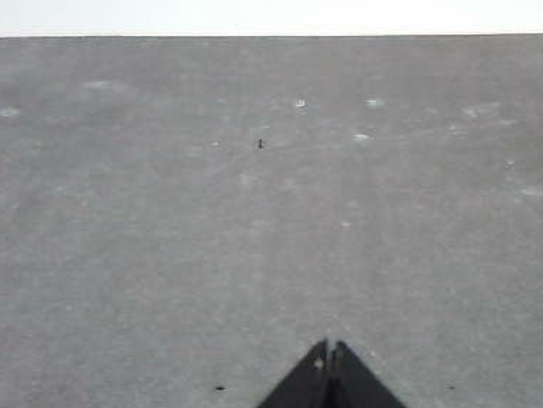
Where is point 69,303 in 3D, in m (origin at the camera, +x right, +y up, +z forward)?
(-0.100, -0.050, 0.333)

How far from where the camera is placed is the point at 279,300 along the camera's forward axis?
12.84 inches

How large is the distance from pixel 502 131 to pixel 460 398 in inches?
11.10

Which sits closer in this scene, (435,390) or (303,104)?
(435,390)

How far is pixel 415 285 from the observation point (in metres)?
0.332

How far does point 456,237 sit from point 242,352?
0.148m

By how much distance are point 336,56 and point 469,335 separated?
41.4 cm

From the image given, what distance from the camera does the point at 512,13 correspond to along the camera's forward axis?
0.698 m

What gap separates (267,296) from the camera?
0.330 meters

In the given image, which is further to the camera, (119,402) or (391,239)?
(391,239)

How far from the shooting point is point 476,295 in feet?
1.059

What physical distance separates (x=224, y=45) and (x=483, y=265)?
430mm

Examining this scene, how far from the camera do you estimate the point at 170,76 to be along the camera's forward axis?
0.614m

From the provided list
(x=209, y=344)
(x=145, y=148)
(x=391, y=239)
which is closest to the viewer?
(x=209, y=344)

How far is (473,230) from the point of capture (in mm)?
373

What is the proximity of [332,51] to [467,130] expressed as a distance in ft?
0.714

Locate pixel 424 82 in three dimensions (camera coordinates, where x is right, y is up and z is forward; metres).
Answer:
(0.138, 0.110, 0.585)

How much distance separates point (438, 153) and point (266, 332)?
0.728ft

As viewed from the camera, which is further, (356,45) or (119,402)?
(356,45)

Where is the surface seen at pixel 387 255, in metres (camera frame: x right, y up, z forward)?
(0.064, -0.028, 0.357)

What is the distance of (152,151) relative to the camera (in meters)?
0.481

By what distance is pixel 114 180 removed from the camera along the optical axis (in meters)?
0.445

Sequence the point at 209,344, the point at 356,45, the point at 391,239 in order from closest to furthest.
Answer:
the point at 209,344 → the point at 391,239 → the point at 356,45
